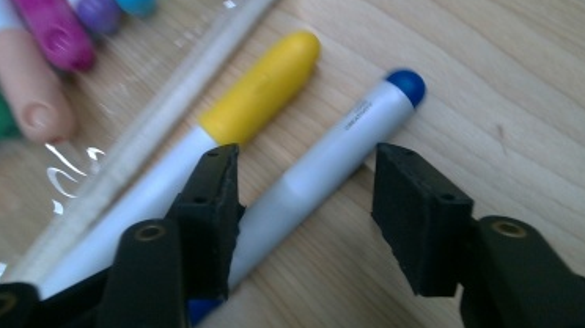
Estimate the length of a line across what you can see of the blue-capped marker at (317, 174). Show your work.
True size ≈ 1.3 cm
Endpoints: (302, 158), (332, 190)
Apparent size = sqrt((332 - 302)^2 + (190 - 158)^2) = 44 px
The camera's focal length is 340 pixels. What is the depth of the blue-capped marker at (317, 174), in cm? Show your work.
Depth = focal length * true size / apparent size = 340 * 1.3 / 44 = 10.0 cm
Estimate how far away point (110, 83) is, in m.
0.132
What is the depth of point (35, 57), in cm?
12.0
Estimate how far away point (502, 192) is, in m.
0.106
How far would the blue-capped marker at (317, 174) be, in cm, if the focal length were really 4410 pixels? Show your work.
Depth = focal length * true size / apparent size = 4410 * 1.3 / 44 = 130.3 cm
